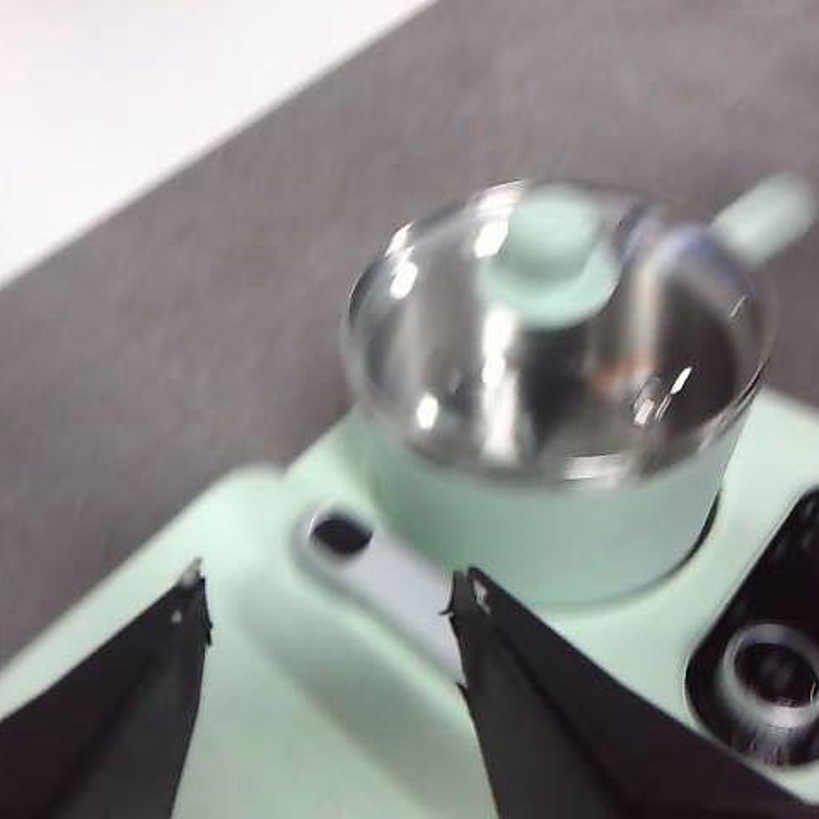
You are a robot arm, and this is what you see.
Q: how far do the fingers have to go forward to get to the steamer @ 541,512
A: Approx. 13.1 centimetres
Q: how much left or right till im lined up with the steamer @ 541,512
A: 7.1 centimetres right
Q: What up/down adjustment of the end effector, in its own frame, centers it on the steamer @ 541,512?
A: 5.5 centimetres down
